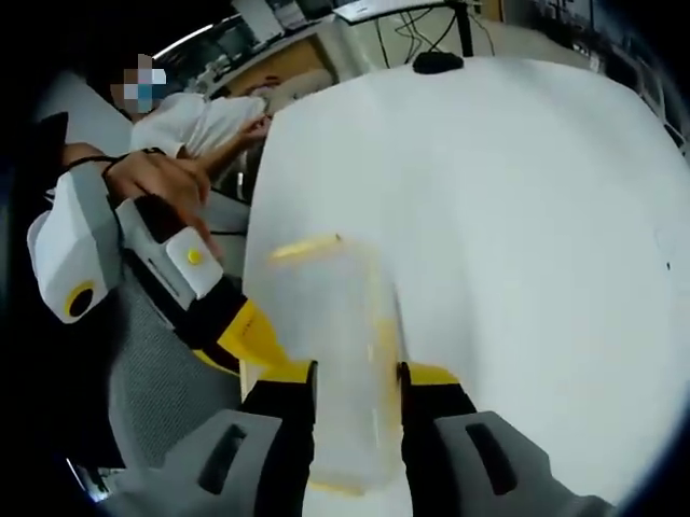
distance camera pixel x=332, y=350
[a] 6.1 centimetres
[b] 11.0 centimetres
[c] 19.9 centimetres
c
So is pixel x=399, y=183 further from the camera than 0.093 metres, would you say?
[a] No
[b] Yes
b
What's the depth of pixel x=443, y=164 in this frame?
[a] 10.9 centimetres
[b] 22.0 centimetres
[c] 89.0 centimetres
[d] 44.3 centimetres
b
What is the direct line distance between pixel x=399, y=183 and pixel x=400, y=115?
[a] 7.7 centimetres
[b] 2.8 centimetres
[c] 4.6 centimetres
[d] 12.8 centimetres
d
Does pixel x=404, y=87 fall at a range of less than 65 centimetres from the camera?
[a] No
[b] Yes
b
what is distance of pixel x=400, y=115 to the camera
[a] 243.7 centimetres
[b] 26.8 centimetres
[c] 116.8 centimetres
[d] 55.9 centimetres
b
